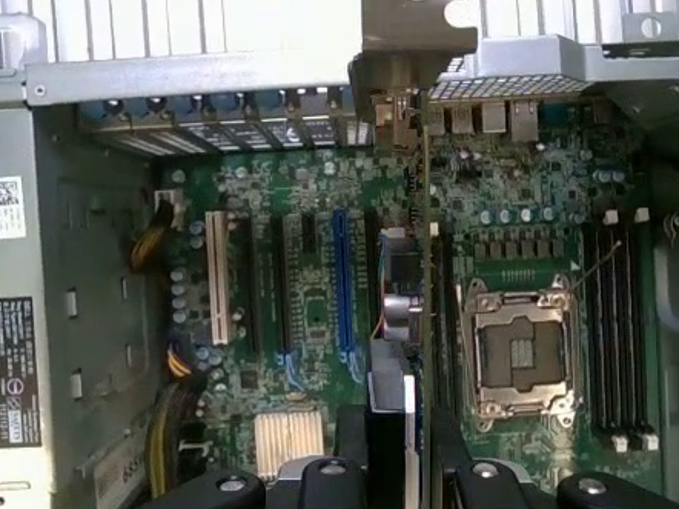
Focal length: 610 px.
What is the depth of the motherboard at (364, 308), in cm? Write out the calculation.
Actual size ≈ 31.7 cm
Edges: (171, 318), (651, 294)
Size in pixels = sqrt((651 - 171)^2 + (318 - 294)^2) = 481 px
Distance from the camera = focal length * actual size / size in pixels = 610 * 31.7 / 481 = 40.2 cm
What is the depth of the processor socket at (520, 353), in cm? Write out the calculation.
Actual size ≈ 8.1 cm
Edges: (519, 293), (522, 415)
Size in pixels = sqrt((522 - 519)^2 + (415 - 293)^2) = 122 px
Distance from the camera = focal length * actual size / size in pixels = 610 * 8.1 / 122 = 40.5 cm
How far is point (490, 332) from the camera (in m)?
0.399
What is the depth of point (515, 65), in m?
0.251
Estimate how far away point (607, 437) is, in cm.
39.3
